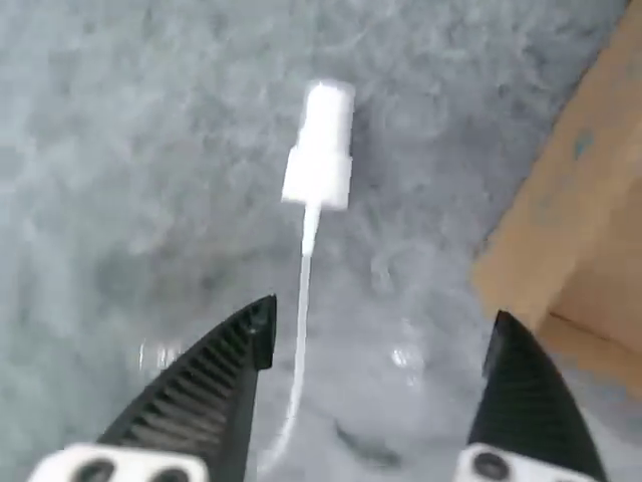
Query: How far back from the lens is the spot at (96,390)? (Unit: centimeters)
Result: About 20.7 cm from the camera.
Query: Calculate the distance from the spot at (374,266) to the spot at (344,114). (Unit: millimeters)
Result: About 61 mm apart.
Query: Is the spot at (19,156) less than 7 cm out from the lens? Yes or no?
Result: No
